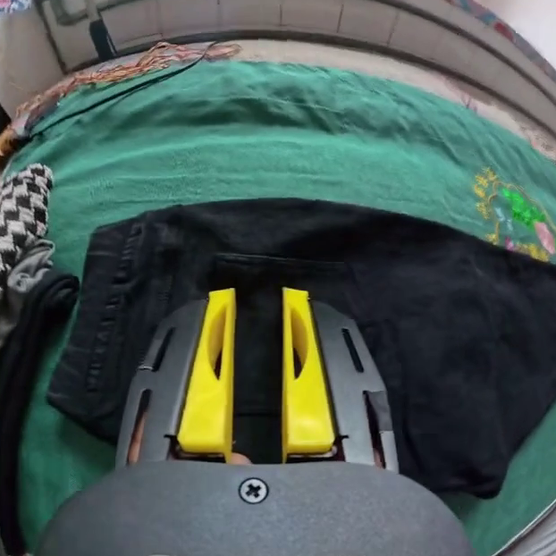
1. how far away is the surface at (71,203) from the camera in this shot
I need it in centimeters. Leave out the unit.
32.5
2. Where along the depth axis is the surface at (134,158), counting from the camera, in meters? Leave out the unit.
0.363
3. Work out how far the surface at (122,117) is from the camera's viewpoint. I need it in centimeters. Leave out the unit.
40.5
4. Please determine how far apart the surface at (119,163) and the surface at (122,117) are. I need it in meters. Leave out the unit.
0.154
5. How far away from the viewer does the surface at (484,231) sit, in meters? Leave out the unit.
0.364
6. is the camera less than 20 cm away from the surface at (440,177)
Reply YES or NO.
NO
